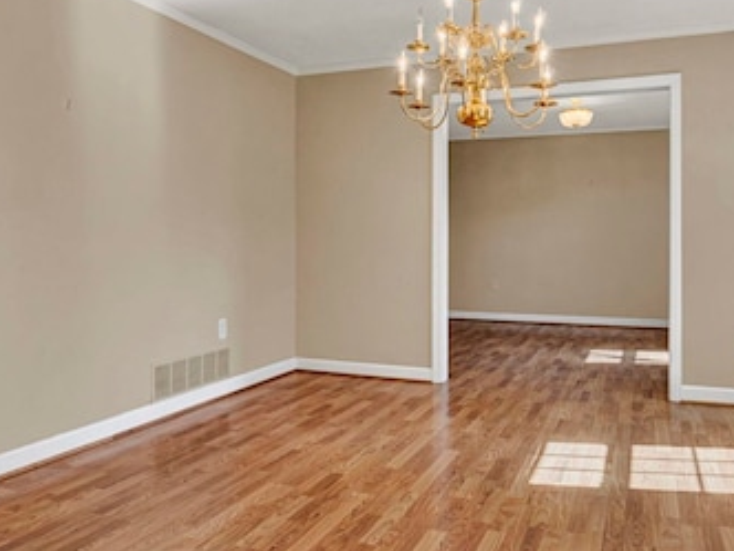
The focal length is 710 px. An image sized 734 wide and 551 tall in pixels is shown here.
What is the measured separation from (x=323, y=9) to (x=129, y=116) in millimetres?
1348

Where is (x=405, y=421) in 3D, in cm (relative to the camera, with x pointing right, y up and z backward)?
(23, -87, -434)

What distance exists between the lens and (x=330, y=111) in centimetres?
569

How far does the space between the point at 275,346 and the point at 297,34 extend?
2368 mm

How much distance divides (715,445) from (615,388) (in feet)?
4.82

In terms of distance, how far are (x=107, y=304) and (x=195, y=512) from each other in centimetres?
146

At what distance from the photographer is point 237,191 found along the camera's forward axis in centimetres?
504

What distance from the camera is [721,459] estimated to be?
364cm

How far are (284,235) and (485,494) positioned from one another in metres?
3.08

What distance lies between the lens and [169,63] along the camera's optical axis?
4315 mm

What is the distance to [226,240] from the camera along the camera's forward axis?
4.94 metres

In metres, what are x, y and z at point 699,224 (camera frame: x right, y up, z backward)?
(2.24, 0.35, -4.77)

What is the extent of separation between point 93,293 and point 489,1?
281 cm

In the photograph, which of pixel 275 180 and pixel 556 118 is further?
pixel 556 118

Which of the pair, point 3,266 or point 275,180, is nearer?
point 3,266

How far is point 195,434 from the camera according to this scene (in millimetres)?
4020

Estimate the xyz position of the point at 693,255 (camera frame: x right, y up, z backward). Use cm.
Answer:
(220, 14, -480)

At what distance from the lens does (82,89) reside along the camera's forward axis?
3.66 m

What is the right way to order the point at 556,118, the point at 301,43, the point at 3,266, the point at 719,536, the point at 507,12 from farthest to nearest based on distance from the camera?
the point at 556,118 → the point at 301,43 → the point at 507,12 → the point at 3,266 → the point at 719,536

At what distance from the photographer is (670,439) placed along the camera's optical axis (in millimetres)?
3992

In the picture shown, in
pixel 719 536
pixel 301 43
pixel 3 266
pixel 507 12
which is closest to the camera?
pixel 719 536

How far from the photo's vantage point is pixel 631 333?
326 inches

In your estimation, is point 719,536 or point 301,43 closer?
point 719,536
